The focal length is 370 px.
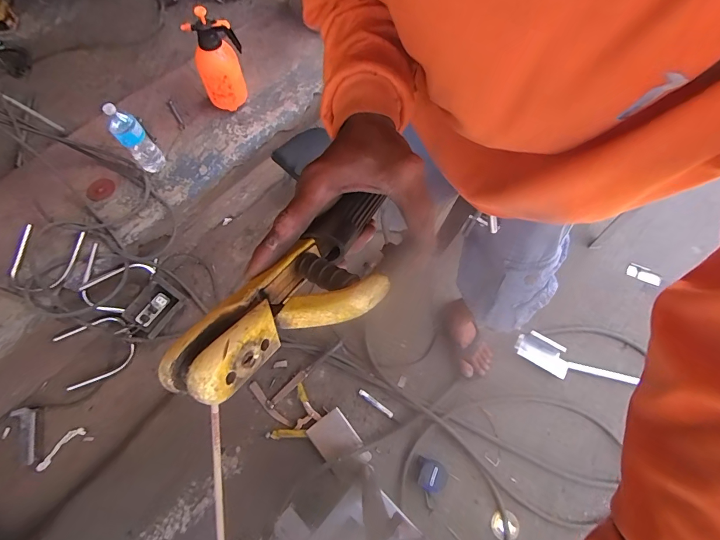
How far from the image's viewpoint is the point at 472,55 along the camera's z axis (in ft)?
0.722

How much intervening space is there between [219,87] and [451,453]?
133.9cm

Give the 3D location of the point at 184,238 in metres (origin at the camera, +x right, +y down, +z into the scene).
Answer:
(-0.600, -0.109, 1.269)

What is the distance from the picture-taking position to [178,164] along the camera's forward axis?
1264mm

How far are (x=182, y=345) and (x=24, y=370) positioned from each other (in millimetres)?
1272

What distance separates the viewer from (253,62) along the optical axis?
1.490 m

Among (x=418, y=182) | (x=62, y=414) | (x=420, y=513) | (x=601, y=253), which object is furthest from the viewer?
(x=601, y=253)

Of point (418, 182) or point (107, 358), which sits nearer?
point (418, 182)

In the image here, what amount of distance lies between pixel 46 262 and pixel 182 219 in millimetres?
388

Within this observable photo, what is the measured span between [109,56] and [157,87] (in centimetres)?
30.8

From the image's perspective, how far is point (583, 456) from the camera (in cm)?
99.0

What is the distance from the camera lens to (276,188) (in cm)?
137.2

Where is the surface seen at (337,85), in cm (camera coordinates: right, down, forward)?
(-1.9, -15.8, 31.8)

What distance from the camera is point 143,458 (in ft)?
3.316

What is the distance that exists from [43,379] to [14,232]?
45.1 cm

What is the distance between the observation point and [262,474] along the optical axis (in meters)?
0.956

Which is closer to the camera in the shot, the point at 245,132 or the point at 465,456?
the point at 465,456

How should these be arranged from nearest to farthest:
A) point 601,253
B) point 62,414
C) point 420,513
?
1. point 420,513
2. point 62,414
3. point 601,253

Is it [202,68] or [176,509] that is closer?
[176,509]

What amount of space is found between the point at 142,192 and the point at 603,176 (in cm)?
131.8

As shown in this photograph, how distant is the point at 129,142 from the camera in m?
1.113

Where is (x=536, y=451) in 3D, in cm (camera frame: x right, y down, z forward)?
(47.9, 49.2, 100.9)

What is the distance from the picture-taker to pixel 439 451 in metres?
1.008
